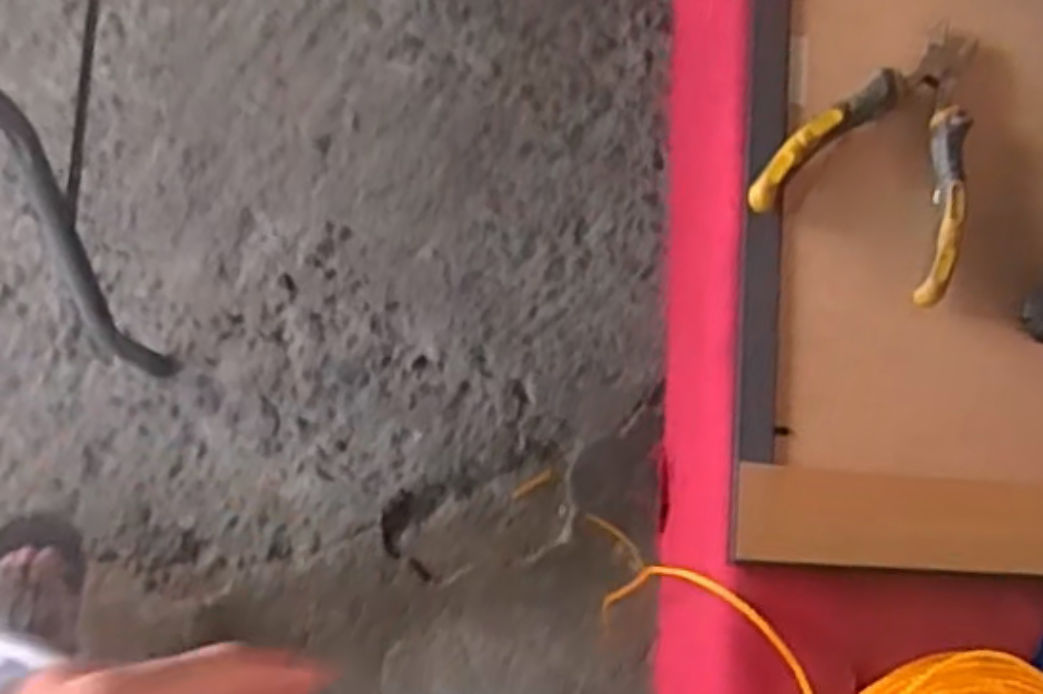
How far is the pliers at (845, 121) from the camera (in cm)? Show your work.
Edge pixels: (934, 38), (932, 307)
Actual size across the line of sight ≈ 14.0 cm
Size in the image = √((934 − 932)² + (307 − 38)²) = 269 px
Focal length ≈ 1100 px
Depth = focal length × actual size ÷ size in the image = 1100 × 14.0 ÷ 269 = 57.2 cm
